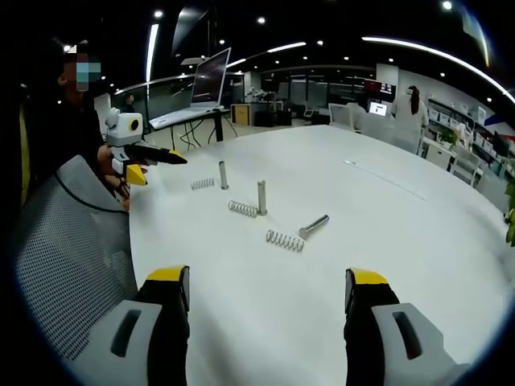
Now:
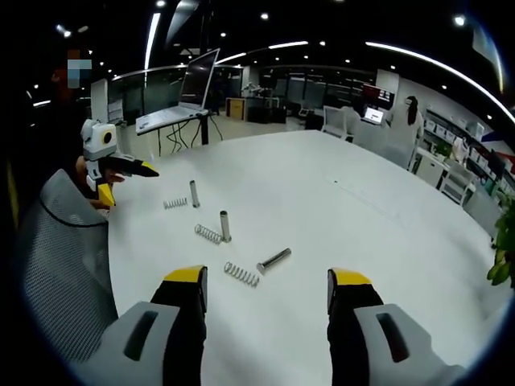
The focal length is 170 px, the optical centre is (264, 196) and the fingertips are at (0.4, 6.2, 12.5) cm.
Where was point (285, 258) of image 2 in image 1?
[324, 225]
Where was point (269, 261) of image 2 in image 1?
[311, 226]
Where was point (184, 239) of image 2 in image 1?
[217, 216]
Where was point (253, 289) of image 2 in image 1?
[299, 254]
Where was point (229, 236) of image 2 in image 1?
[265, 210]
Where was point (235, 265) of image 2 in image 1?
[277, 233]
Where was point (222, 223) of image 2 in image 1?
[259, 195]
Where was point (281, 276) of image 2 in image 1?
[324, 240]
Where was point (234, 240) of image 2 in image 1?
[270, 213]
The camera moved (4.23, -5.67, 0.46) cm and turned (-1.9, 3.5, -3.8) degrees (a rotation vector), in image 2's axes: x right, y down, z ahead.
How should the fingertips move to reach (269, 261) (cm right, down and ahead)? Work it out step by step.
Match in image 1: (311, 226)
Lens distortion: small
Corrected for the turn = (311, 226) rotated by (1.9, -3.5, 3.8) degrees = (298, 222)
Disparity in y = 222 - 261 = -39 px
Pixels from centre = 222 - 196 = 26 px
Depth = (focal length · move down - pixels from centre · move ahead) / disparity = (170 · (-5.67) - 26 · 0.46) / (-39) = (-963.9 - 11.96) / (-39) = -975.86 / (-39) = 25.0 cm
Right of the camera ≈ 0.9 cm
Down from the camera ≈ 10.1 cm
From the fingertips = (right, down, depth) - fingertips = (0.9, 10.1, 25.0) - (0.4, 6.2, 12.5) = (0.5, 3.9, 12.5) cm
Between the fingers? no
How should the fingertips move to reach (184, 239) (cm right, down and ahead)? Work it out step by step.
Match in image 1: (217, 216)
Lens distortion: too large to triangulate
Estimated depth ≈ 26.7 cm
Right of the camera ≈ -13.9 cm
Down from the camera ≈ 7.5 cm
From the fingertips = (right, down, depth) - fingertips = (-13.9, 7.5, 26.7) - (0.4, 6.2, 12.5) = (-14.3, 1.3, 14.2) cm
Between the fingers? no
